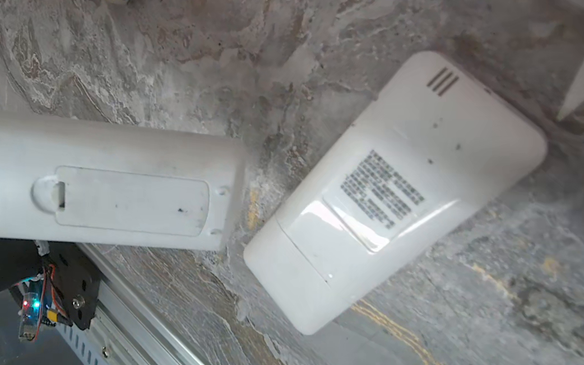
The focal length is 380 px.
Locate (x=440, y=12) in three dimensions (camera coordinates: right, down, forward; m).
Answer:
(0.053, -0.060, 0.160)

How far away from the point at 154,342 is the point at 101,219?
0.611ft

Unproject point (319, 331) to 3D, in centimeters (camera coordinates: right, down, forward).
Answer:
(1.2, 7.5, 21.1)

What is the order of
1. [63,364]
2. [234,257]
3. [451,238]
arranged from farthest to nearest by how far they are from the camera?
[63,364], [234,257], [451,238]

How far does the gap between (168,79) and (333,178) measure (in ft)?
0.402

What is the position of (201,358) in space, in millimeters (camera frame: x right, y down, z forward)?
(-66, 119, 263)

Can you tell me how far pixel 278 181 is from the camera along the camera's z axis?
0.205 metres

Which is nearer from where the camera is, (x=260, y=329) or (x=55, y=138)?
(x=55, y=138)

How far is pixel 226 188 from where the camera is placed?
14.8cm

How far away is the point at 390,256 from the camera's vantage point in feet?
0.553

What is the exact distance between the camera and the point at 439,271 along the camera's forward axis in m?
0.178

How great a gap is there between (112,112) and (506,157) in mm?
232

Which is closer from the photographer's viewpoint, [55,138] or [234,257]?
[55,138]

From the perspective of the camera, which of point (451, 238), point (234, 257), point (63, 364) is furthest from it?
point (63, 364)

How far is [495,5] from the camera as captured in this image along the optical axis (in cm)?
15.3

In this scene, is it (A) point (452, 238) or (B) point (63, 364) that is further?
(B) point (63, 364)

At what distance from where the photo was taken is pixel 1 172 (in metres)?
0.116

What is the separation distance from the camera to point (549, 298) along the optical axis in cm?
16.4

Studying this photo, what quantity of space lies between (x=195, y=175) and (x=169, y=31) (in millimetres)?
119

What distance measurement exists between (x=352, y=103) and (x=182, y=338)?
0.201m

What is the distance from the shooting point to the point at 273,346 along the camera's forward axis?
0.749 feet

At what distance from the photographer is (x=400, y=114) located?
15.6cm

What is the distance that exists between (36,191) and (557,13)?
0.188 meters
